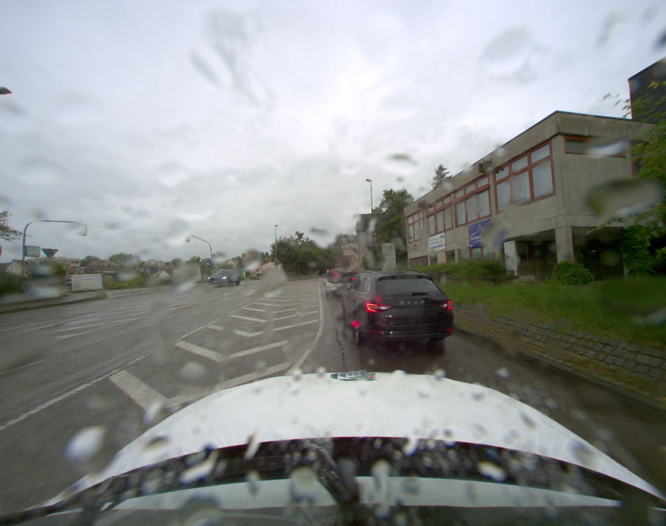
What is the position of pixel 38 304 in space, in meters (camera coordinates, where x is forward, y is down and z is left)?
(14.42, 2.00, 14.08)

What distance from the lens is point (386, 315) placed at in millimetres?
4544

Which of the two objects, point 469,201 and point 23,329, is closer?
point 23,329

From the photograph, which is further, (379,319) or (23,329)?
(23,329)

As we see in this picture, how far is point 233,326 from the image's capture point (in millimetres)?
7980

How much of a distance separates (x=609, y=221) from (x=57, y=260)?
81.9 feet

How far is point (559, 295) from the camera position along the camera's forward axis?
537 centimetres

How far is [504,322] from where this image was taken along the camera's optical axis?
5637 millimetres

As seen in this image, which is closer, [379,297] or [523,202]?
[379,297]

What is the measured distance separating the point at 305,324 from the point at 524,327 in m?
5.14

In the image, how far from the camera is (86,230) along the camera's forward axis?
86.7ft

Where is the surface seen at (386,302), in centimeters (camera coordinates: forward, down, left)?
(462, 65, -91)

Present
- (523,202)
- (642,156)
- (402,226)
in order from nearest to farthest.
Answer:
(642,156), (523,202), (402,226)

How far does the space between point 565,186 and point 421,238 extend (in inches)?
500

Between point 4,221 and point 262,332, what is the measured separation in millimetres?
18220

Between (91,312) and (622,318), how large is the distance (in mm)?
16660

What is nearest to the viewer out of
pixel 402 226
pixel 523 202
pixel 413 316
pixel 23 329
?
pixel 413 316

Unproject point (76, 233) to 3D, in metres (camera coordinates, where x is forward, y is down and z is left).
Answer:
(25.60, -2.49, 21.91)

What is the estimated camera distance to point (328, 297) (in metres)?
15.0

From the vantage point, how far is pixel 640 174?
3.38 m

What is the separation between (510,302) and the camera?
613cm

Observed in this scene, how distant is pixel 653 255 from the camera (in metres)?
3.36

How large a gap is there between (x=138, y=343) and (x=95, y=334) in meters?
2.10
